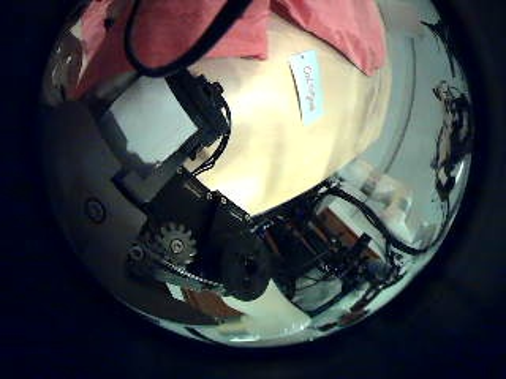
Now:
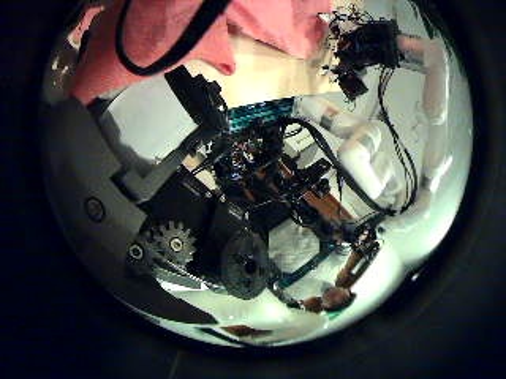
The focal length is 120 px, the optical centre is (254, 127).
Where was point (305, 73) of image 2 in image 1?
[355, 142]
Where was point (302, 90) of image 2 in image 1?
[349, 159]
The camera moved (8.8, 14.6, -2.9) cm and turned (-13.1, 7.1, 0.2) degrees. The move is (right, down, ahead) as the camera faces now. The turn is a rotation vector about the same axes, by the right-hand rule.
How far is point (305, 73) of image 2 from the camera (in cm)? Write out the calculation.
In image 1: (355, 142)
Lens distortion: too large to triangulate
Depth by eye ≈ 33.9 cm
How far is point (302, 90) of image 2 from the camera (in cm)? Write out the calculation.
In image 1: (349, 159)
Lens distortion: too large to triangulate
Depth by eye ≈ 37.5 cm
